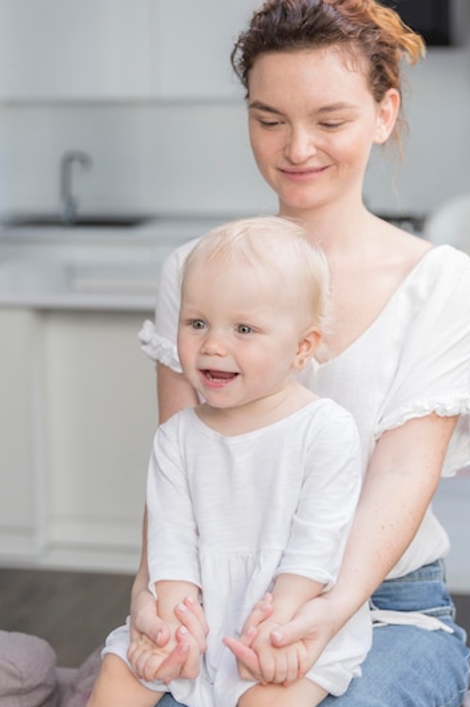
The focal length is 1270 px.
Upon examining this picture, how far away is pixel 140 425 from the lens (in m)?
3.60

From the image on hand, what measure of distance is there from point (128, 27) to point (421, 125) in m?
1.26

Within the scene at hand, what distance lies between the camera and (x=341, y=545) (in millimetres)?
1433

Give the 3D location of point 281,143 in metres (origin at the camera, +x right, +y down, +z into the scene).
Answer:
(0.06, -0.27, 1.65)

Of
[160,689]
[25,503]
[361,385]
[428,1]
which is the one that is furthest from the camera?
[428,1]

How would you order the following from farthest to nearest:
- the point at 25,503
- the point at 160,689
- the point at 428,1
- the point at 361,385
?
the point at 428,1
the point at 25,503
the point at 361,385
the point at 160,689

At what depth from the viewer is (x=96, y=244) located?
196 inches

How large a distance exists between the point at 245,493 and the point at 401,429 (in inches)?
10.6

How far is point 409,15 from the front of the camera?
4.87 meters

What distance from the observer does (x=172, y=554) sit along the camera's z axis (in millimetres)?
1453

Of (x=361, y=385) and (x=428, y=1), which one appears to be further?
(x=428, y=1)

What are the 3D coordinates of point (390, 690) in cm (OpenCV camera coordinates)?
(19, 40, 150)

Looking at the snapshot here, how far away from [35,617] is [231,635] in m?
2.06

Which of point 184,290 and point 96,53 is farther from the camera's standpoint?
point 96,53

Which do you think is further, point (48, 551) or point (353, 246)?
point (48, 551)

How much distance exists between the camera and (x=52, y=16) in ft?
16.6

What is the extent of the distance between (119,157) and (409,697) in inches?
167

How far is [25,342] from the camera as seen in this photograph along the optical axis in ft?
11.7

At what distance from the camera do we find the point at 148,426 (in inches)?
141

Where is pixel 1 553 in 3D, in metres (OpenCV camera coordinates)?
(-0.68, 0.59, 3.73)

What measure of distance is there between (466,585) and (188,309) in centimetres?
236

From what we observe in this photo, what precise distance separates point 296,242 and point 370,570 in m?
0.40

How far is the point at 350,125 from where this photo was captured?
5.37ft
